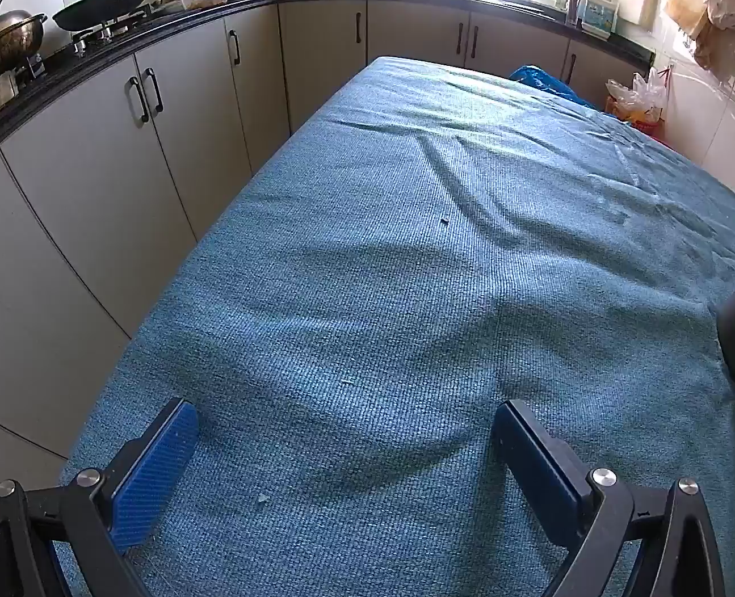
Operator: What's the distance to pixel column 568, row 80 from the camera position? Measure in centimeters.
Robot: 94.2
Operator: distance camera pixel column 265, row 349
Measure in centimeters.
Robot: 12.3
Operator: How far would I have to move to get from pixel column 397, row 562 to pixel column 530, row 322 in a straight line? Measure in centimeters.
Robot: 10.7
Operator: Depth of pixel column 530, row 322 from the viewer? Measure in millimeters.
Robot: 138
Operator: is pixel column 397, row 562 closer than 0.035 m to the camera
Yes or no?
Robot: No.
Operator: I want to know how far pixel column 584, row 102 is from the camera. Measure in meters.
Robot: 0.570
